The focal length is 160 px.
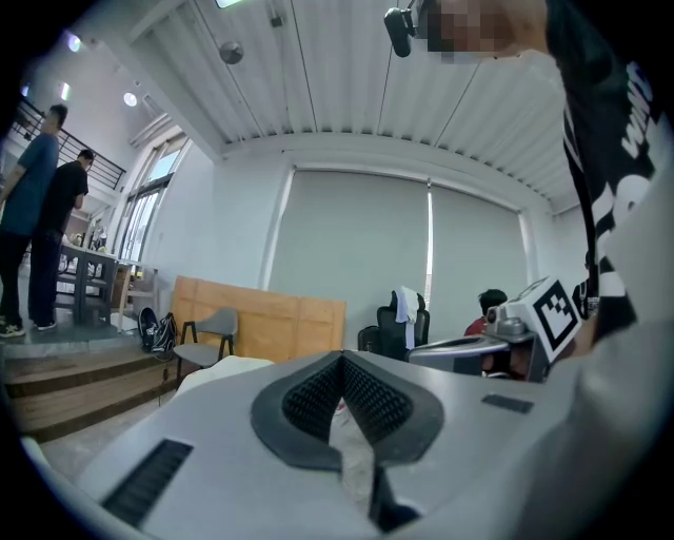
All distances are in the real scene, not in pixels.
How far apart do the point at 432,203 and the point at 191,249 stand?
10.013 ft

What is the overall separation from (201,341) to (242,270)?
885 millimetres

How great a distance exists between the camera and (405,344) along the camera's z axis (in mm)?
1163

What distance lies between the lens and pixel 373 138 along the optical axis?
1.56 m

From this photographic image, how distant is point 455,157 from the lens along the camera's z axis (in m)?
1.50

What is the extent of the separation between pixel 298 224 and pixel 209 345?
1.53 m

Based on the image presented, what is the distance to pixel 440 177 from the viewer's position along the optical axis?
1.66 m

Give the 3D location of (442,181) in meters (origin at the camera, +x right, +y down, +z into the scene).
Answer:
(1.327, -1.136, 1.663)

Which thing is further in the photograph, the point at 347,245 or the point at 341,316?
the point at 347,245

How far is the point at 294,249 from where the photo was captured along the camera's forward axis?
167.5cm

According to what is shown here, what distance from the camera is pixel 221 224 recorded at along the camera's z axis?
5.192ft

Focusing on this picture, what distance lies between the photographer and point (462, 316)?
154.1 cm

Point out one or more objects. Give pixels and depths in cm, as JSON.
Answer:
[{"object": "white seat", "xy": [216, 371], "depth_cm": 72.0}]

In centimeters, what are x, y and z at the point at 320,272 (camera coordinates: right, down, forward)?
(-18.7, 1.9, 163.3)

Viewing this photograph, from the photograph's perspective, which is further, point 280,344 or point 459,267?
point 459,267

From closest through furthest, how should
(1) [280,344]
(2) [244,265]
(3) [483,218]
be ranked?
(1) [280,344]
(2) [244,265]
(3) [483,218]

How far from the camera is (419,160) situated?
1.53 meters

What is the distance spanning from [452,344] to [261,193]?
2.02m
